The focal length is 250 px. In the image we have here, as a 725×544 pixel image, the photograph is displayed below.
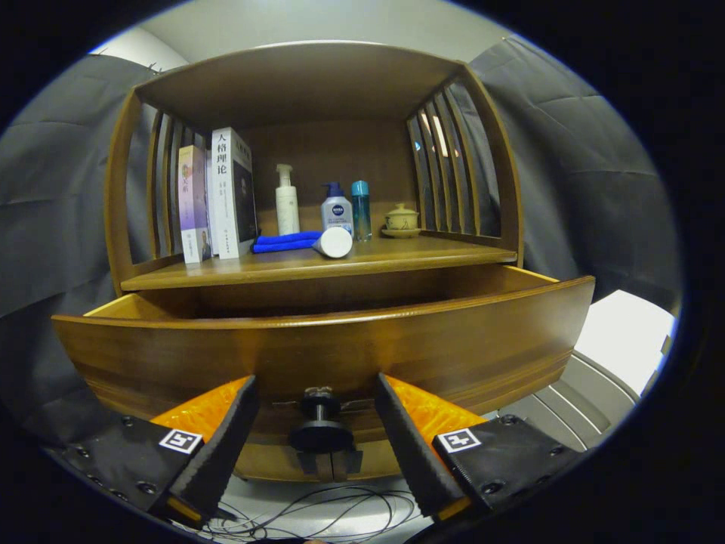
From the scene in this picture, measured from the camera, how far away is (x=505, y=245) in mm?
315

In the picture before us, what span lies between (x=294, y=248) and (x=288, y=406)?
329 mm

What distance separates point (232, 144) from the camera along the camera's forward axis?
0.331 m

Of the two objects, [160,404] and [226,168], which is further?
[226,168]

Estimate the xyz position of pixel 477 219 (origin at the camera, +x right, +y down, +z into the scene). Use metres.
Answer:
(0.199, -0.102, 0.382)

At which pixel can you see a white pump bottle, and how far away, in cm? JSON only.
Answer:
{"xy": [286, 200], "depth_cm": 45.6}

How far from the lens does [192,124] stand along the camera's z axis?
36.8 centimetres

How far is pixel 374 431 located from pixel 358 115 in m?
0.701

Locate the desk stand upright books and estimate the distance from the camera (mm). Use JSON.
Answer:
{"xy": [221, 196], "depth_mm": 335}

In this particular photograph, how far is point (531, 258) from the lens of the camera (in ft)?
2.829

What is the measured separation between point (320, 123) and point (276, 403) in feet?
2.220

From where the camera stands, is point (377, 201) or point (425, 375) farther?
point (377, 201)

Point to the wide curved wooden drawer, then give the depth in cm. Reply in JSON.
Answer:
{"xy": [323, 340], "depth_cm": 13.1}

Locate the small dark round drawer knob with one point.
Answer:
[320, 432]

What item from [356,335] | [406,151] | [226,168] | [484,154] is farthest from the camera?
[484,154]

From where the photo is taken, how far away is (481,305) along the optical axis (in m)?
0.147

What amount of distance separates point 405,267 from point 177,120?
0.555 m

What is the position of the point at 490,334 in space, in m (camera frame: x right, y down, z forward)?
(0.093, 0.048, 0.154)

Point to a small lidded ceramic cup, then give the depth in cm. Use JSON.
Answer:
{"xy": [401, 219], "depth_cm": 51.1}

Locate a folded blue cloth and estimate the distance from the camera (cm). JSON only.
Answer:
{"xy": [285, 239], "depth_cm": 41.5}

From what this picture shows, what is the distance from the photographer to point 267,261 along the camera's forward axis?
0.311m

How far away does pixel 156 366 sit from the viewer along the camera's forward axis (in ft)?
0.376

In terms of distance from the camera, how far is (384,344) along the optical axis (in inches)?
5.47
